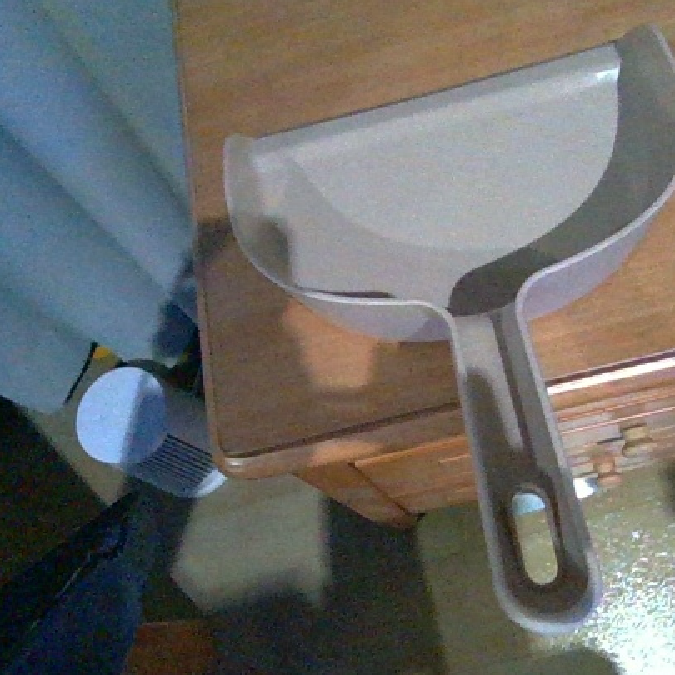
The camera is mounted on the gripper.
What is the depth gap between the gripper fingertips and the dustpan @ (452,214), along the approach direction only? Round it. ~26 centimeters
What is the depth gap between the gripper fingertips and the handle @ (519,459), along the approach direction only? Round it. ~11 centimeters
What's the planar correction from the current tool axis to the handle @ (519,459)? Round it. right: 5 centimeters, then down: 7 centimeters
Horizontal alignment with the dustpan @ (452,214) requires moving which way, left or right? right
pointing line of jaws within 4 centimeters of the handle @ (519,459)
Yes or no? no
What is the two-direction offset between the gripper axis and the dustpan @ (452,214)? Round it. right: 4 centimeters, then down: 3 centimeters
